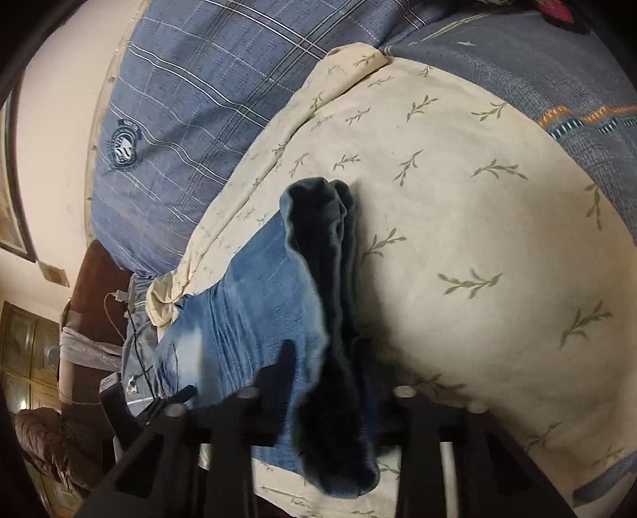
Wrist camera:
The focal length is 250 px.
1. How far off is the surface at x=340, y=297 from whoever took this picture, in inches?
4.7 in from the camera.
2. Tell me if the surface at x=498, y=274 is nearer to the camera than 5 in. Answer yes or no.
yes
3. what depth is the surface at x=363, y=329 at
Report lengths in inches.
Maybe 4.8 in.
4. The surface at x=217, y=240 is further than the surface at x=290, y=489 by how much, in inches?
My estimate is 9.4 in.
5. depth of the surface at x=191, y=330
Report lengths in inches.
Maybe 13.9 in.
